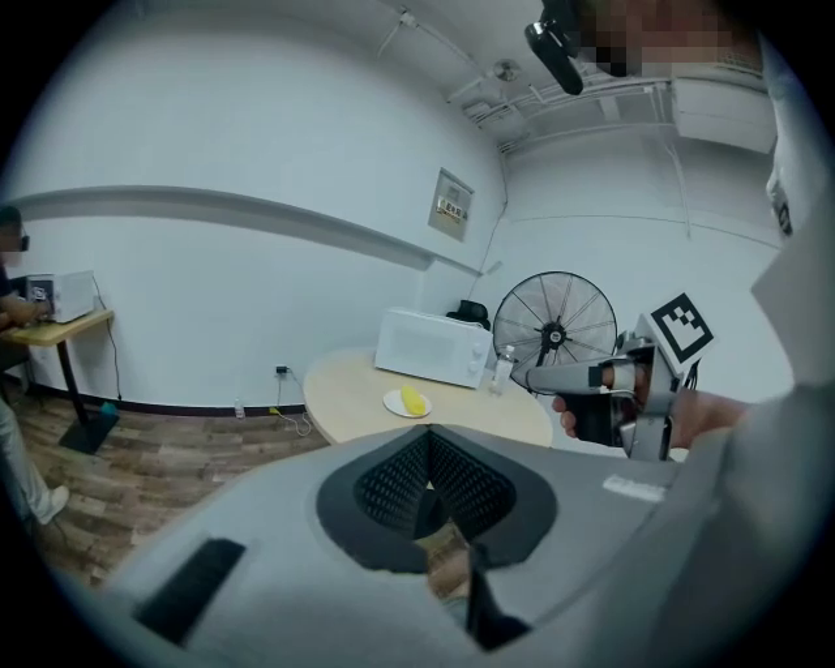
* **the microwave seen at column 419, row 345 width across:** 26.1 cm.
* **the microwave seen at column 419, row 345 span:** 45.2 cm.
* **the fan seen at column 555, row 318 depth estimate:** 110.0 cm.
